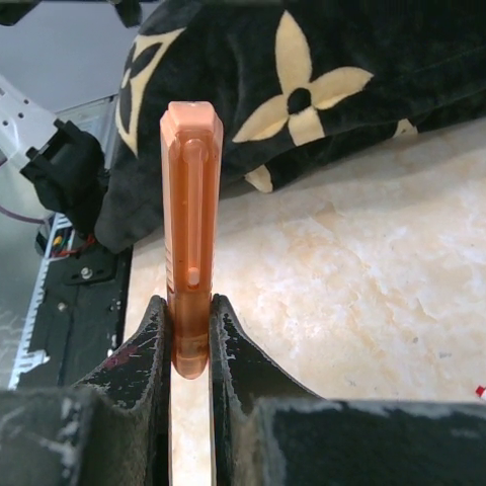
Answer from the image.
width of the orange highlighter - 0.5 inches
